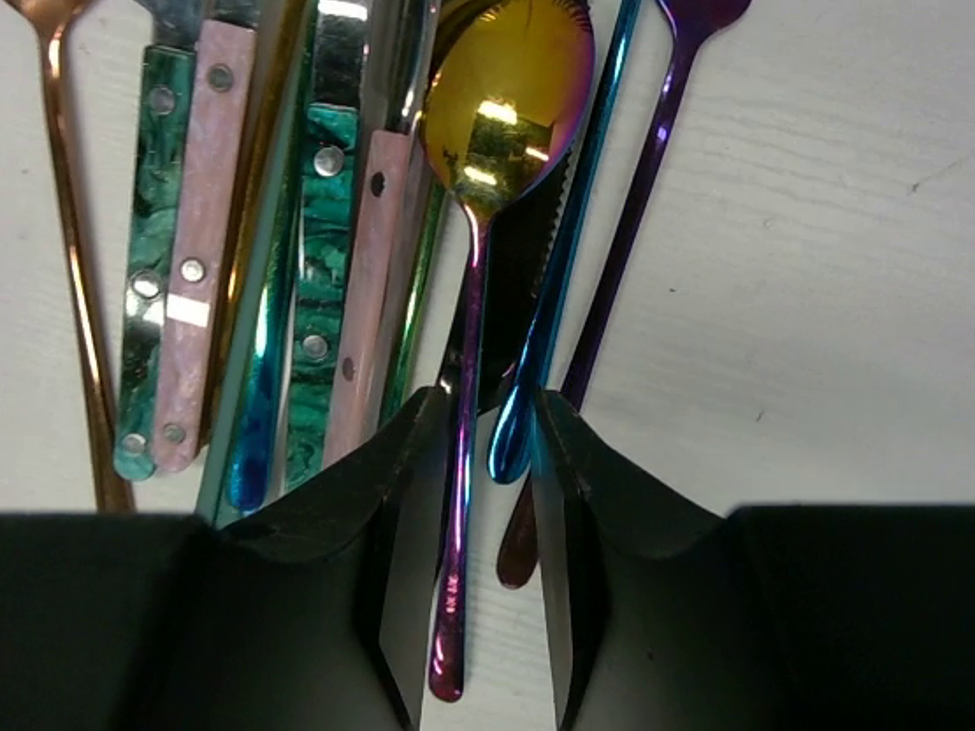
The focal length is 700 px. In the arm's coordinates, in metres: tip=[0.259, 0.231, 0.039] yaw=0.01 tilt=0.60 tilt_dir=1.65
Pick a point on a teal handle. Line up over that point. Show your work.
Teal handle: pixel (169, 71)
Going straight down, the gripper lands at: (493, 355)
Offset right in the picture: about -0.075 m
Offset up in the picture: about 0.072 m
Picture right, in the arm's axes = (cos(yaw), sin(yaw)) = (cos(0.01), sin(0.01)) = (1.000, 0.010)
Picture up, in the arm's axes = (-sin(yaw), cos(yaw)) = (-0.010, 1.000)
Move = offset right * picture right + offset up * picture up = -0.075 * (1.000, 0.010) + 0.072 * (-0.010, 1.000) = (-0.076, 0.071) m
Goal = tip + move = (0.259, 0.231) + (-0.076, 0.071) = (0.183, 0.302) m
Length of the move = sqrt((-0.076)^2 + 0.071^2) = 0.104 m
Lined up to begin with (within 0.02 m)? 0.104 >= 0.02, so no
